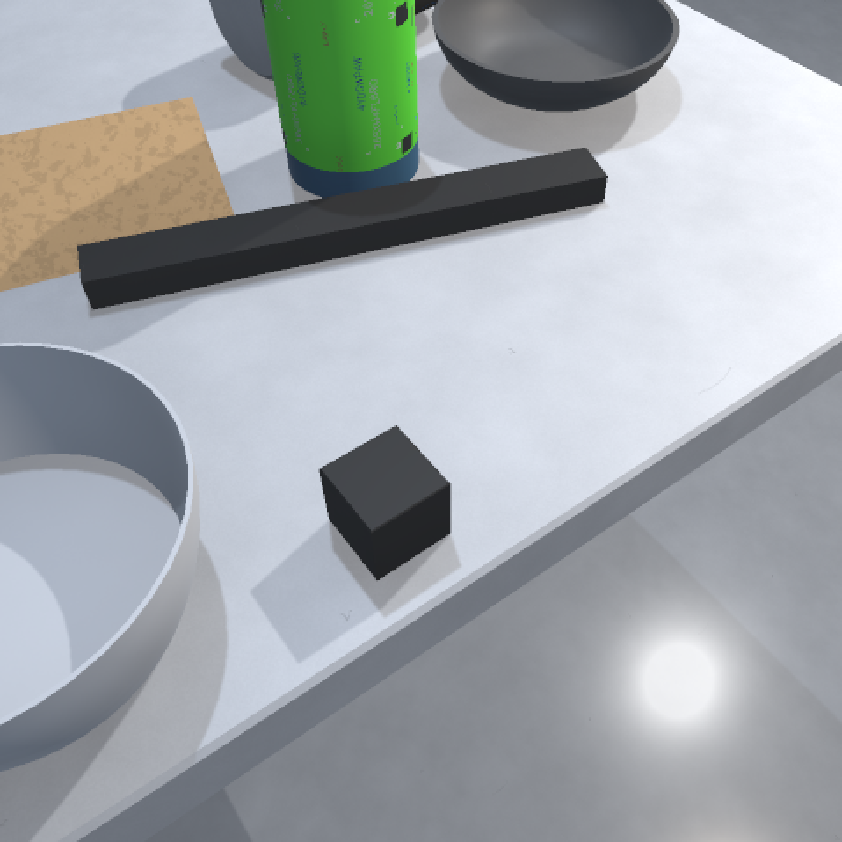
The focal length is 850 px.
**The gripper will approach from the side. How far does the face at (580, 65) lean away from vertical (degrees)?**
90°

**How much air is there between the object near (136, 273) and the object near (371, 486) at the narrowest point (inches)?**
5 in

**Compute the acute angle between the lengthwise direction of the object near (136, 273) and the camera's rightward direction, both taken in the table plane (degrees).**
18°

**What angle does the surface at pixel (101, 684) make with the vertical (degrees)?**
10°

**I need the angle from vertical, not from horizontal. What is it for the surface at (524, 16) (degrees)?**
48°

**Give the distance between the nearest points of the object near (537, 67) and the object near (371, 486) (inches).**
8 in

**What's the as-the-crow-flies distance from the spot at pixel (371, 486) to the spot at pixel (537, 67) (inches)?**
12 in

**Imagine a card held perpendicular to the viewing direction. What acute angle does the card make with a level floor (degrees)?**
40°

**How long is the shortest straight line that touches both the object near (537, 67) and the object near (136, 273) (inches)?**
1 in

